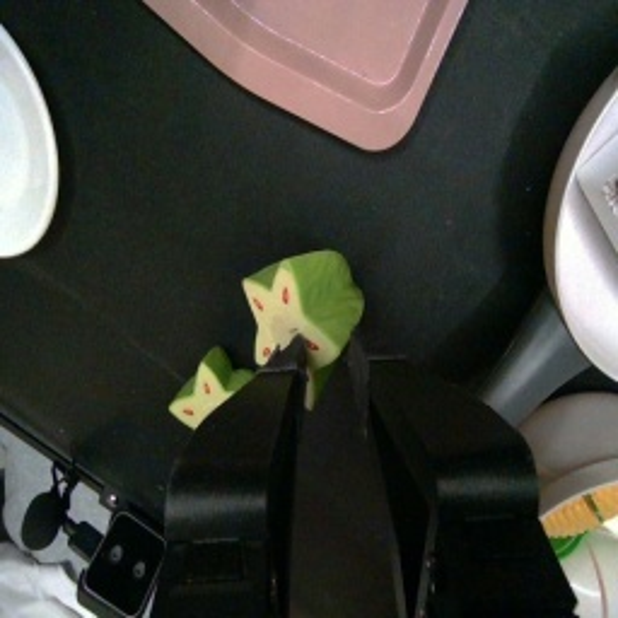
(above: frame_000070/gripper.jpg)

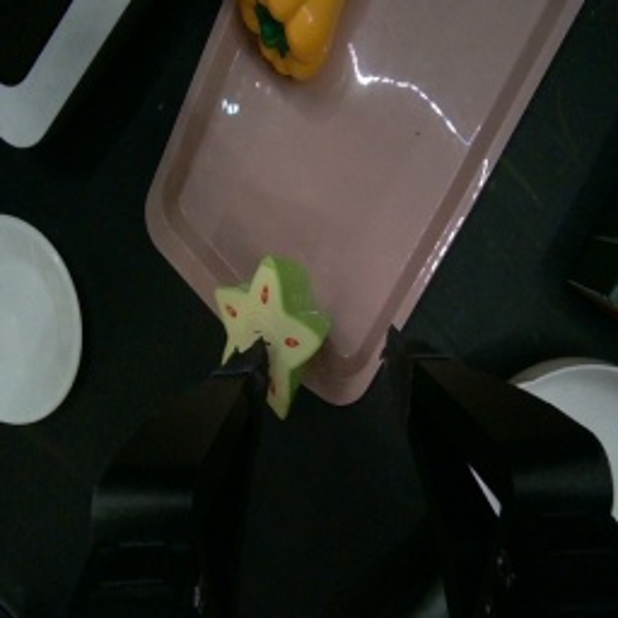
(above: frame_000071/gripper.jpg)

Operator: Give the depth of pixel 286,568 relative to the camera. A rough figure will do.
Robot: 9 inches.
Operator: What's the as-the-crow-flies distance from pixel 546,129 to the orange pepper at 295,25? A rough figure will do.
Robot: 5 inches.
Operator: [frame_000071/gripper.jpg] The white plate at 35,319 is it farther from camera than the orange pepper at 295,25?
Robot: Yes.
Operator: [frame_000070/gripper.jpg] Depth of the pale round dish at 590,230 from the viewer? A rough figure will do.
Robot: 6 inches.
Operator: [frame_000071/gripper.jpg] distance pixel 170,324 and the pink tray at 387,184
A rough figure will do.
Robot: 5 inches.
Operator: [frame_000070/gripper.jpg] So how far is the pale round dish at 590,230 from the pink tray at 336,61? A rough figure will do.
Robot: 4 inches.
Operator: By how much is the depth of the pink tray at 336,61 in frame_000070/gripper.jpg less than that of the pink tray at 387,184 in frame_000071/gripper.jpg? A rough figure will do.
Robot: 2 inches.
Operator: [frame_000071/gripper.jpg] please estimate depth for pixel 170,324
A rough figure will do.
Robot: 9 inches.
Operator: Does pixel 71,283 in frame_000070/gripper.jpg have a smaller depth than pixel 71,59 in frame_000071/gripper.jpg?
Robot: No.
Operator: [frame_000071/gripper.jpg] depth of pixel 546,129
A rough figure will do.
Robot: 8 inches.
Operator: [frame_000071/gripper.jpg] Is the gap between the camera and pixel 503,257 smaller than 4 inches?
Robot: No.
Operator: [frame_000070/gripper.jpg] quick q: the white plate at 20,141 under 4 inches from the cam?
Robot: No.
